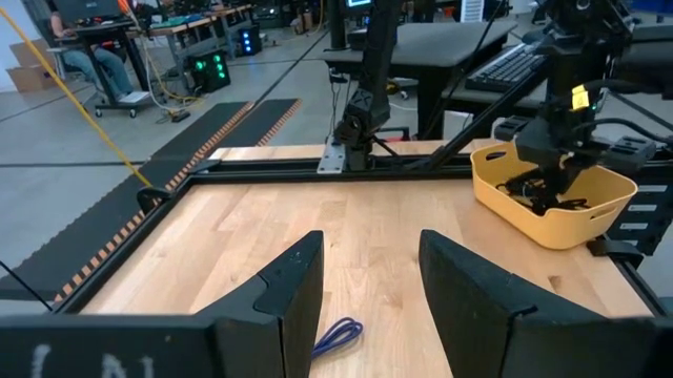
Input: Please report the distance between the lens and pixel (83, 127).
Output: About 3914 mm.
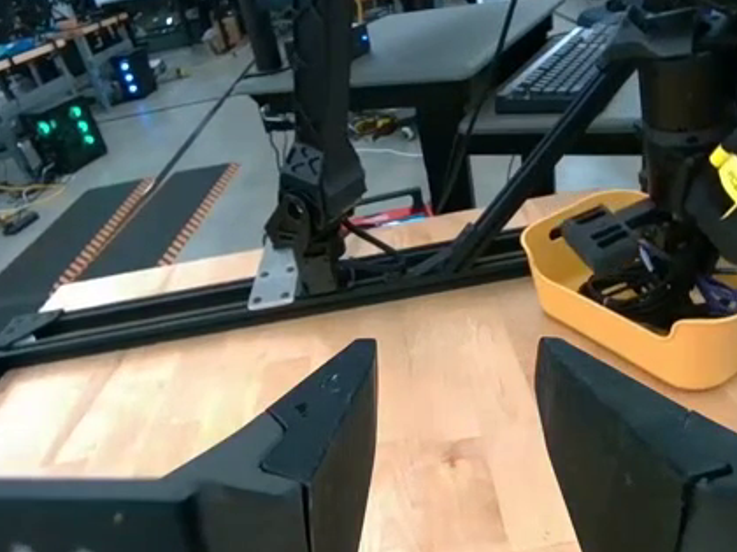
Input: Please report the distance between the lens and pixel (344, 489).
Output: About 79 mm.
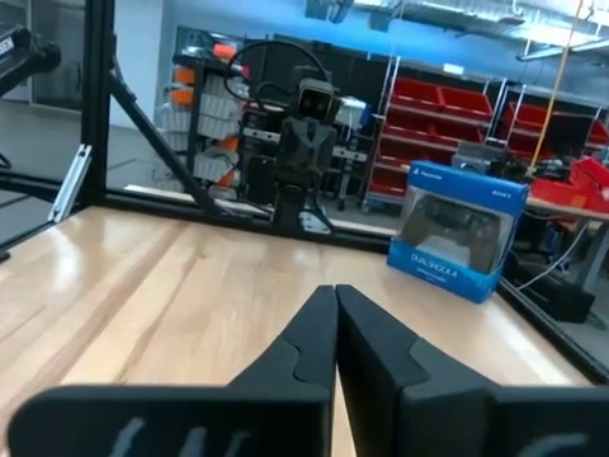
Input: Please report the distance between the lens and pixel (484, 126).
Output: About 3667 mm.
